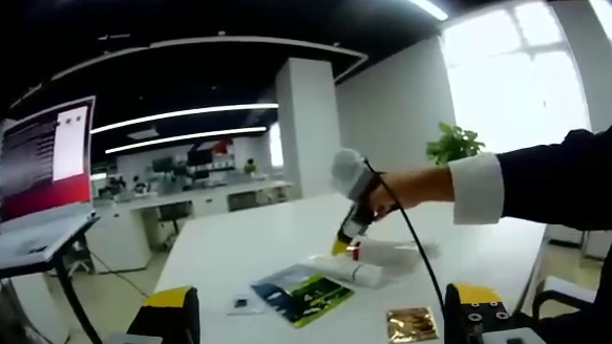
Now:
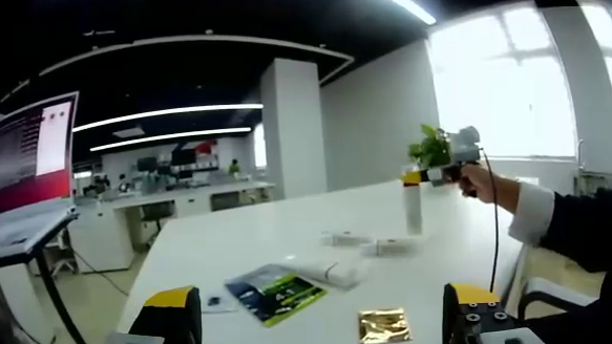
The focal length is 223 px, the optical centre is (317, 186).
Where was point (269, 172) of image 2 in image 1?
[286, 171]
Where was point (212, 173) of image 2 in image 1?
[229, 173]
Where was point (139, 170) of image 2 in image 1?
[154, 171]
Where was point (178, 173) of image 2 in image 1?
[195, 173]
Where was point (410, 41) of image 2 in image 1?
[423, 38]
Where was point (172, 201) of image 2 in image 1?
[189, 202]
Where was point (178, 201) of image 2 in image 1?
[196, 202]
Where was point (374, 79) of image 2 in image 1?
[388, 76]
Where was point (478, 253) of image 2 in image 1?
[495, 252]
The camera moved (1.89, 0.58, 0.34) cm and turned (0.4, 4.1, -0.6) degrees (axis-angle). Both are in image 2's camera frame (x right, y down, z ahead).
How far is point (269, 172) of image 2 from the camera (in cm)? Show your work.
Same point in image 1: (286, 171)
Lens distortion: small
Without the rotation = (286, 171) rotated by (-0.4, -4.1, 0.6) degrees = (270, 172)
Shift in x = 270 − 269 = 1 px, too small to triangulate
Depth ≈ 349.4 cm
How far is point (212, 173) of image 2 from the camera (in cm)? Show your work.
Same point in image 1: (229, 173)
Lens distortion: too large to triangulate
Depth ≈ 507.3 cm
